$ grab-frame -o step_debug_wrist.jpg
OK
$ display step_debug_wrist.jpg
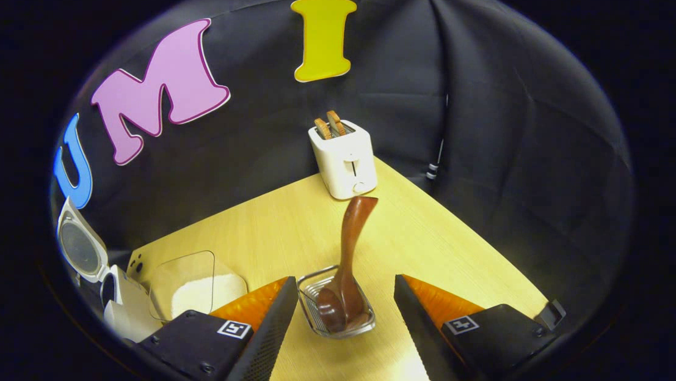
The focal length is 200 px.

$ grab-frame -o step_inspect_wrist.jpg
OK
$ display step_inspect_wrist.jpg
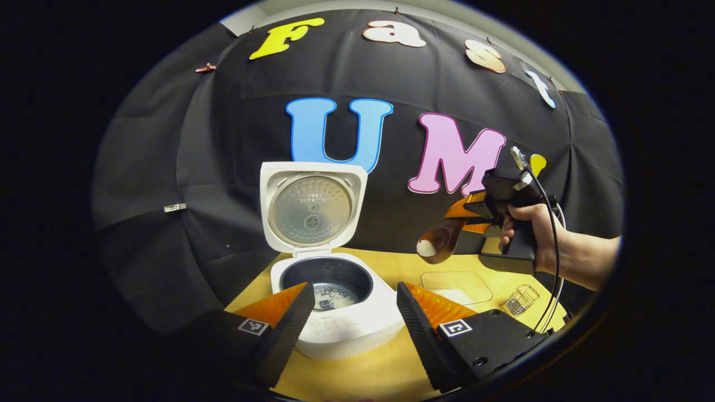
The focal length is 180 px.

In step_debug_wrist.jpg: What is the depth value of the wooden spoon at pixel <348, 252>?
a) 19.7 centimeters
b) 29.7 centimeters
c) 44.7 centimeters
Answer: a
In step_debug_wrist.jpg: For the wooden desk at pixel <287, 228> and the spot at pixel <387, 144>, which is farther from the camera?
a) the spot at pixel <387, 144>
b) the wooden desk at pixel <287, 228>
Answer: a
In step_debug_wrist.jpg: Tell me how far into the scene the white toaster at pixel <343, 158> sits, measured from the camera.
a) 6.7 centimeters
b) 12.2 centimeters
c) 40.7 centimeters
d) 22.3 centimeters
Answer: c
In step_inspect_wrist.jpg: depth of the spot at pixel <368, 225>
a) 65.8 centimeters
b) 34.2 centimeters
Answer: a
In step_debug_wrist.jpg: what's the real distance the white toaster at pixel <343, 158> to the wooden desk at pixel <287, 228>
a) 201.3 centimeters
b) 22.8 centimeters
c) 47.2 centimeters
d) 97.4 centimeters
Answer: b
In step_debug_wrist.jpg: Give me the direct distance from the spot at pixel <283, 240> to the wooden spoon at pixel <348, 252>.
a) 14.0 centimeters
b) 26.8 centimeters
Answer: b
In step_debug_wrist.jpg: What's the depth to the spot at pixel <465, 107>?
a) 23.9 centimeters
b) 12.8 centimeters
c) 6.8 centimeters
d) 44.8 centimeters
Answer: d
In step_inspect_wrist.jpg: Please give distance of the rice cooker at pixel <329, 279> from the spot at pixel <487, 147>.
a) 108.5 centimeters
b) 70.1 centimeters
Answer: b
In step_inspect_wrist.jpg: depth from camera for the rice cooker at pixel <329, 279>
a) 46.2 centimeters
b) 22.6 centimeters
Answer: a
